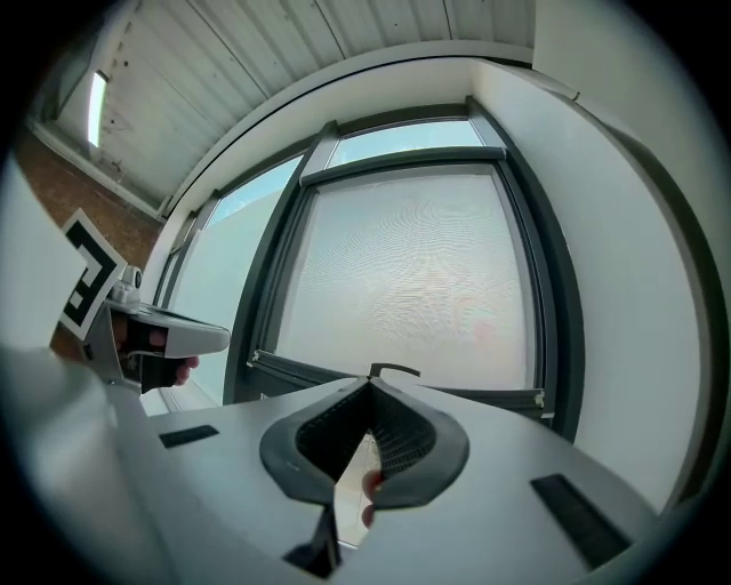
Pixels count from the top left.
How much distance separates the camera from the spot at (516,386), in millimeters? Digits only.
311
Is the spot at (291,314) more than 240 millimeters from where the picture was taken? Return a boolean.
True
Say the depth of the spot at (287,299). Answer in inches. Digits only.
23.9
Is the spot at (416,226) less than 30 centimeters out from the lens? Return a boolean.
False
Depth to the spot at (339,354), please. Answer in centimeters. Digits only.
48.3
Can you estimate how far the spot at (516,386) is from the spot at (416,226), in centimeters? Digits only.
54.2
